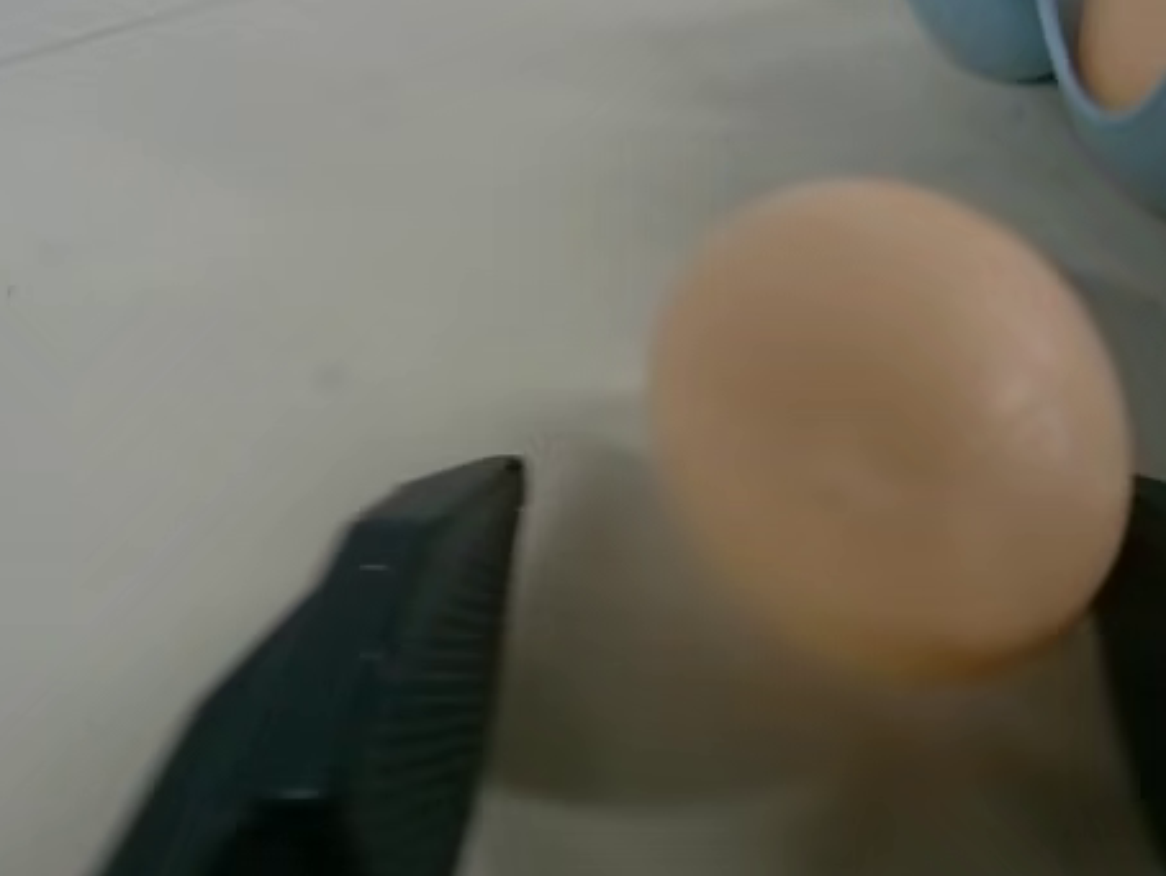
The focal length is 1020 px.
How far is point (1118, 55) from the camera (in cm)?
12.5
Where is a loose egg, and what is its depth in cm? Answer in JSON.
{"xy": [897, 417], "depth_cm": 7.9}
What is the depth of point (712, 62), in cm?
18.7
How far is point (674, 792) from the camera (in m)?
0.092
